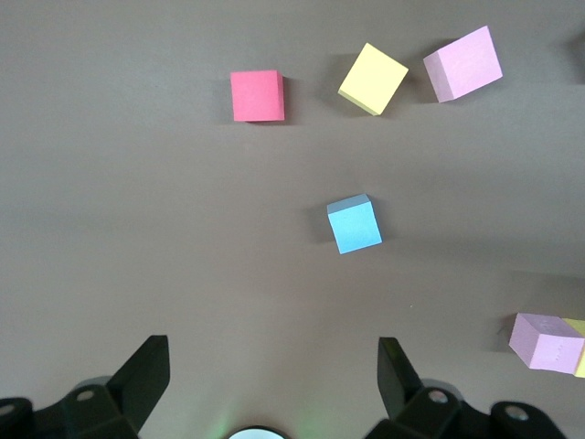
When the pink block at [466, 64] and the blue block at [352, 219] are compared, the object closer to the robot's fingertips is the blue block.
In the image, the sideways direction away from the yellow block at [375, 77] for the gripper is left.
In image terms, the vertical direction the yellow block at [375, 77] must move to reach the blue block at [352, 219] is down.
